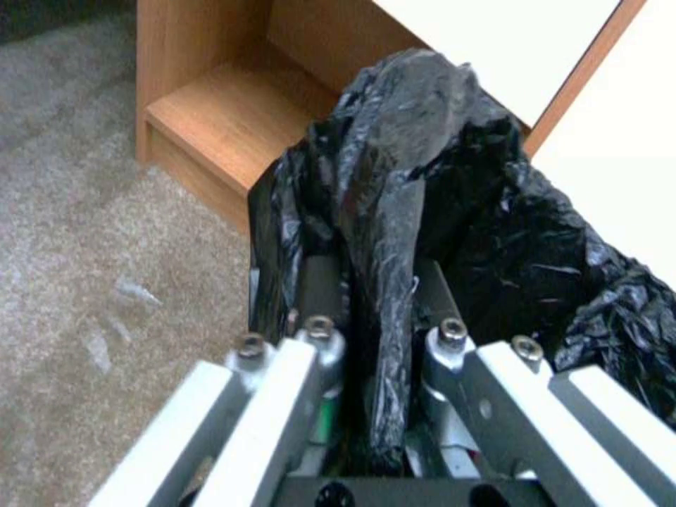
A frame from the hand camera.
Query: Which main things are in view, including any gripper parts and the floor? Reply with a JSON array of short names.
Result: ["black plastic bag", "gripper", "wooden furniture with an open shelf", "carpet"]
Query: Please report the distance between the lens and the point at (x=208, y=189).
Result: 449 millimeters
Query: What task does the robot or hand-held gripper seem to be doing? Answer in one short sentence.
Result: It seems to be gripping or handling a black plastic bag.
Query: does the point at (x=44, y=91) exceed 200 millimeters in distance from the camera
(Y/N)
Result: Y
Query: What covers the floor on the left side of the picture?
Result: Carpet
